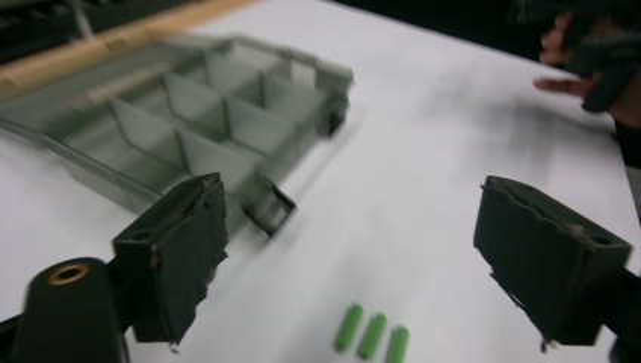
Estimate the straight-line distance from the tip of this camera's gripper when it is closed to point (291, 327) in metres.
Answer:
0.098

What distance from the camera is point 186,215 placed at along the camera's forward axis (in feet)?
0.252

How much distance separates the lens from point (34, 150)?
240 mm

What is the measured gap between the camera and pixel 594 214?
0.264 m

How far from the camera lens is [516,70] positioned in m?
0.431

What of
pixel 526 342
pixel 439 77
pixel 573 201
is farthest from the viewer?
pixel 439 77

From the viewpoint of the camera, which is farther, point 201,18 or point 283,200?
point 201,18

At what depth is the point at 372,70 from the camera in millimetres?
388

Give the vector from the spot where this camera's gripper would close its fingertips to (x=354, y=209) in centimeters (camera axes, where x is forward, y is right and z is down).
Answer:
(12.4, 1.5, 1.2)

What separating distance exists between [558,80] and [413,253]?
271 mm

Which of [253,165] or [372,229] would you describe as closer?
[253,165]

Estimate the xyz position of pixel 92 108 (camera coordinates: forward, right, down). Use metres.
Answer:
(0.223, -0.156, -0.051)

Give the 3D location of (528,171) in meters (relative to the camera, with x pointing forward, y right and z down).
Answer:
(0.290, 0.185, -0.009)

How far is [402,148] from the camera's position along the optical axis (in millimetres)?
291

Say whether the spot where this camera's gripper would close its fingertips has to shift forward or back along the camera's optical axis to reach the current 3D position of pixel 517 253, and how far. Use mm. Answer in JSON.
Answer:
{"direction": "back", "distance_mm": 35}

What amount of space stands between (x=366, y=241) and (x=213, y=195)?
0.479 ft

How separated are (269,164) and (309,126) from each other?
0.176ft

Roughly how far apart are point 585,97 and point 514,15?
118 mm

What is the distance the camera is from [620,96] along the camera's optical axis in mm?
309

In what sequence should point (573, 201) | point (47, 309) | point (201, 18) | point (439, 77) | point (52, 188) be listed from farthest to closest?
point (201, 18), point (439, 77), point (573, 201), point (52, 188), point (47, 309)

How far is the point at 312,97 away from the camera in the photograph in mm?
268

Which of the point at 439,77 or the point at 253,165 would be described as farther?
the point at 439,77

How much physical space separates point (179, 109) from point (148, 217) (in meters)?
0.231

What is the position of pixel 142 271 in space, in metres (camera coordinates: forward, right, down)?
(0.066, -0.036, 0.018)

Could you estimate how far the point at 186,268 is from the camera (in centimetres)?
7.6

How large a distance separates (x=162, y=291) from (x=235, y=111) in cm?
19.8

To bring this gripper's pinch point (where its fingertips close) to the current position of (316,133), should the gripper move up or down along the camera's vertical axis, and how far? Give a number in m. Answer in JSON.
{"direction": "up", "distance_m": 0.047}
